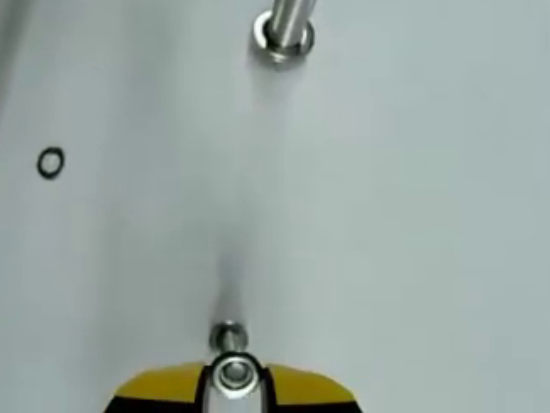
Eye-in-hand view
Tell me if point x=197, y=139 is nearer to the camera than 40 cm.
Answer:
Yes
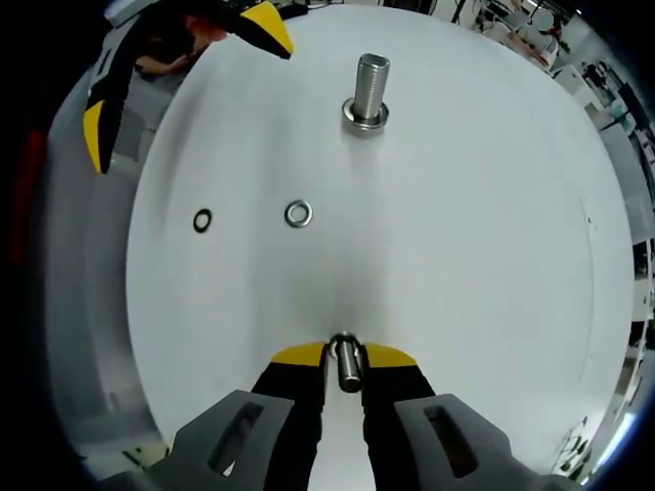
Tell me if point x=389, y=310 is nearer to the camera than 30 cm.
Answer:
Yes
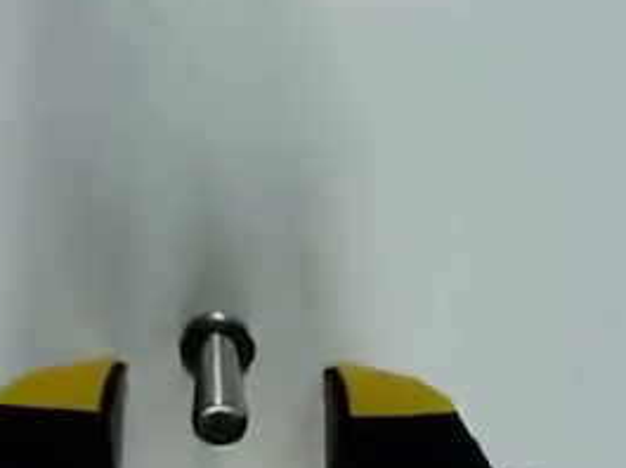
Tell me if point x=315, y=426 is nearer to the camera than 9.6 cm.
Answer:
No
